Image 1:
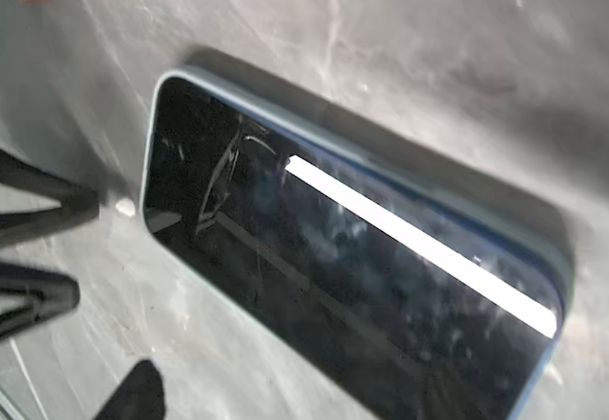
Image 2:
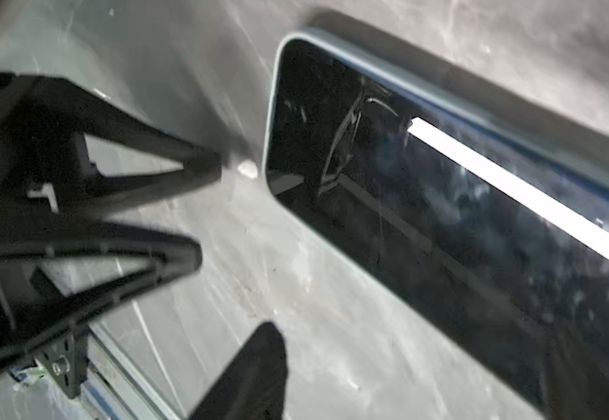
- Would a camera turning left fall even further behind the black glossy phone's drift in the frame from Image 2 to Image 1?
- no
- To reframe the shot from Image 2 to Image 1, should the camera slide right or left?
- right
